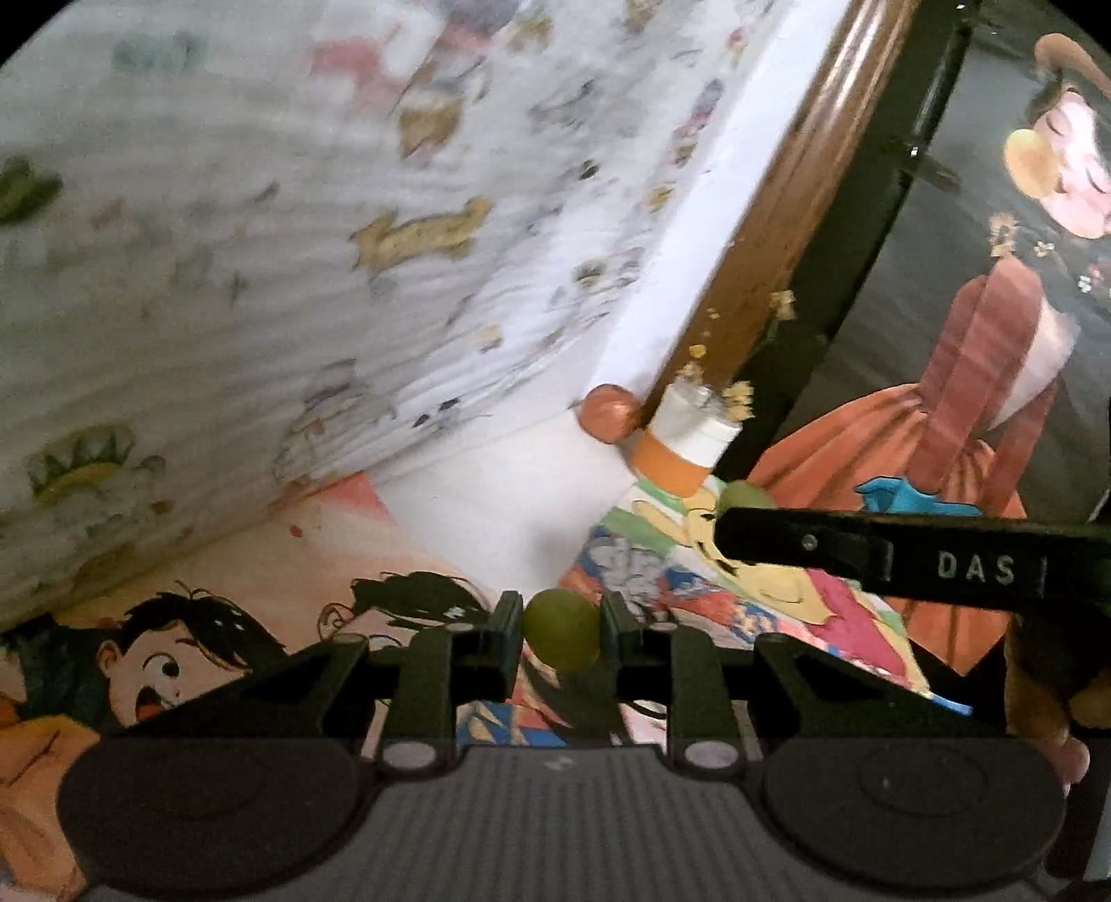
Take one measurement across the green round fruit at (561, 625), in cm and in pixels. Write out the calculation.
Physical size ≈ 2.5 cm
Endpoints: (561, 589), (561, 670)
Apparent size = 670 - 589 = 81 px
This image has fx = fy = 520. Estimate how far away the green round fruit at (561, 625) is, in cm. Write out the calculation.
Distance from the camera = focal length * physical size / apparent size = 520 * 2.5 / 81 = 16.0 cm
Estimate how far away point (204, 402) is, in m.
0.128
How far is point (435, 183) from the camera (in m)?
0.158
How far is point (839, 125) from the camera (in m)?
0.412
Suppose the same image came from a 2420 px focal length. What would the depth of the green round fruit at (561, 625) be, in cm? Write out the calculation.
Distance from the camera = focal length * physical size / apparent size = 2420 * 2.5 / 81 = 74.7 cm
